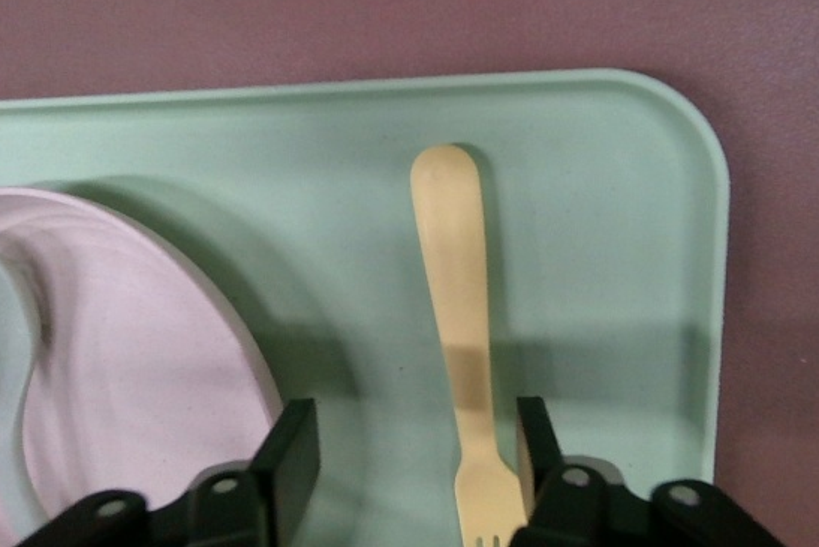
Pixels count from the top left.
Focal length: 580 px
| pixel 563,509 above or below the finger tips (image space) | Below. |
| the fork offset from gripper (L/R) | 0.008 metres right. |
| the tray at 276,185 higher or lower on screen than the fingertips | Higher. |
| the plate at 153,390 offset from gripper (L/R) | 0.110 metres left. |
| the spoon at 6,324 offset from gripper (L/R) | 0.167 metres left. |
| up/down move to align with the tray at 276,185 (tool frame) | 0.065 metres up. |
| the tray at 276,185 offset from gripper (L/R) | 0.051 metres left. |
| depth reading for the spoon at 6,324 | 0.229 metres. |
